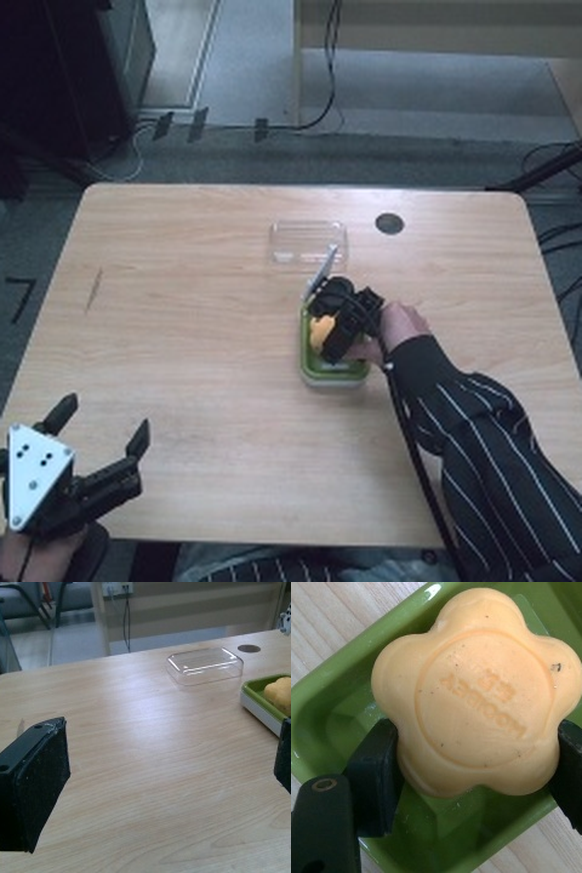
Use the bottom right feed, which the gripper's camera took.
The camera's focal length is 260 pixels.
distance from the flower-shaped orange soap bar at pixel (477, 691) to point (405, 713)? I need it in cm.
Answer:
~2.0 centimeters
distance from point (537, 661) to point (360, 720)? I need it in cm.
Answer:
~7.9 centimeters
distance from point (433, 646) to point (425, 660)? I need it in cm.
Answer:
~0.4 centimeters
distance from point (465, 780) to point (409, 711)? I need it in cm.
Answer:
~2.4 centimeters
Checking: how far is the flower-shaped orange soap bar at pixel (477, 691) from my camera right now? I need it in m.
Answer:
~0.066 meters
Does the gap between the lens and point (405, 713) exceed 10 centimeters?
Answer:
No
